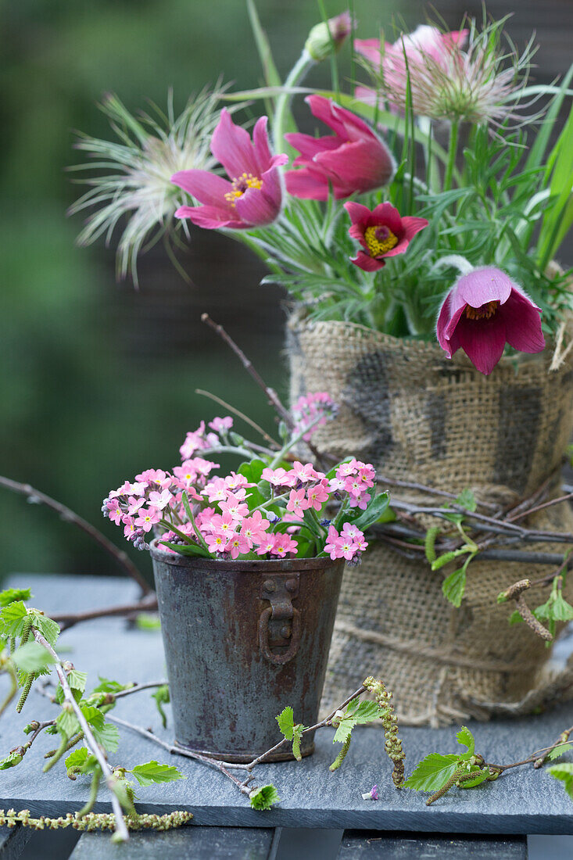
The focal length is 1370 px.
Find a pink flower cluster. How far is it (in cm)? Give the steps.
Location: (245, 501)
Opposite edges: (102, 509), (370, 496)
Span in the image = √((370 - 102)² + (509 - 496)²) = 268 px
True span ≈ 10.3 cm
Depth = focal length · true span / span in the image = 1370 · 10.3 / 268 = 52.7 cm
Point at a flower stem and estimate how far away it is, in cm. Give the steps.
Location: (287, 97)
Opposite edges: (274, 151), (306, 49)
Span in the image = √((306 - 274)² + (151 - 49)²) = 107 px
True span ≈ 4.8 cm
Depth = focal length · true span / span in the image = 1370 · 4.8 / 107 = 61.5 cm
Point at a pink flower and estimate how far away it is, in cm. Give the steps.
Location: (244, 183)
Opposite edges: (211, 229), (266, 117)
Span in the image = √((266 - 211)² + (229 - 117)²) = 125 px
True span ≈ 5.2 cm
Depth = focal length · true span / span in the image = 1370 · 5.2 / 125 = 57.0 cm
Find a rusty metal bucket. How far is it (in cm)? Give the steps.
Location: (244, 648)
Opposite edges: (230, 760), (256, 560)
Span in the image = √((256 - 230)² + (760 - 560)²) = 202 px
True span ≈ 7.9 cm
Depth = focal length · true span / span in the image = 1370 · 7.9 / 202 = 53.6 cm
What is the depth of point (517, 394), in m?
0.59
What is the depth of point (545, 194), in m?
0.59
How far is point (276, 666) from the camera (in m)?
0.53
